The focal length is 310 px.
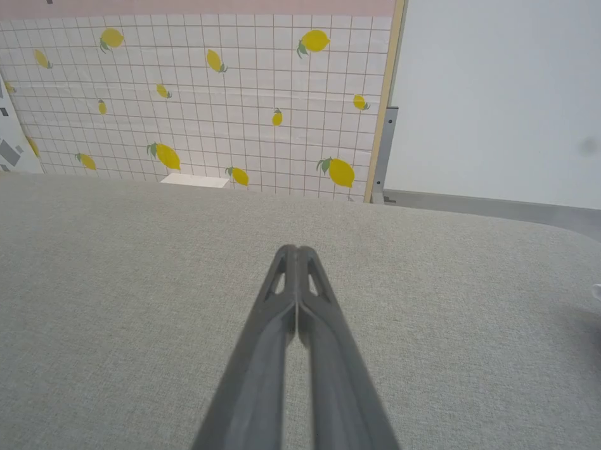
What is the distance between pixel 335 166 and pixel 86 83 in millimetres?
844

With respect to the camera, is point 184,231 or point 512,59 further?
point 512,59

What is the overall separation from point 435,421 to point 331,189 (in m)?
0.834

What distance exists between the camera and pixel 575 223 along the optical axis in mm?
1112

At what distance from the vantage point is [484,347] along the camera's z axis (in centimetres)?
27.0

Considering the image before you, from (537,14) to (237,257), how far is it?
1034 millimetres

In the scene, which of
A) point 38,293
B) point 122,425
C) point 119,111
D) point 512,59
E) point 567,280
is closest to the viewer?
point 122,425

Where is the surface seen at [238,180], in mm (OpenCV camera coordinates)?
(-211, -151, 1058)

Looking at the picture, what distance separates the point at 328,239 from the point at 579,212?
1167mm

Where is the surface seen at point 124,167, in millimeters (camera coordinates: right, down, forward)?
(-642, -211, 1110)

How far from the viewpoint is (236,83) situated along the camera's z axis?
89.0 centimetres

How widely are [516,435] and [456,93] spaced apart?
0.984m

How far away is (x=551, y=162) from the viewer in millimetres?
1026

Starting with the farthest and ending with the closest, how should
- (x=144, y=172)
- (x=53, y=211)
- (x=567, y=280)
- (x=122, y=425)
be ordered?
1. (x=144, y=172)
2. (x=53, y=211)
3. (x=567, y=280)
4. (x=122, y=425)

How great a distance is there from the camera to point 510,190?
3.608 feet

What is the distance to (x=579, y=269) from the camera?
1.222ft

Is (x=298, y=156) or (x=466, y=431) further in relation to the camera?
(x=298, y=156)

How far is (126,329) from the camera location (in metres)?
0.268

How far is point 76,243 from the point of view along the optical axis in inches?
14.25

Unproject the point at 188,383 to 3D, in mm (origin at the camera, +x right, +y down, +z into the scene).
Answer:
(-85, 121, 233)

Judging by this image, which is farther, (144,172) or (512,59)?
(144,172)

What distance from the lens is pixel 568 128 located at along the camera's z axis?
963 millimetres

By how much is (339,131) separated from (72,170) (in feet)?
3.364
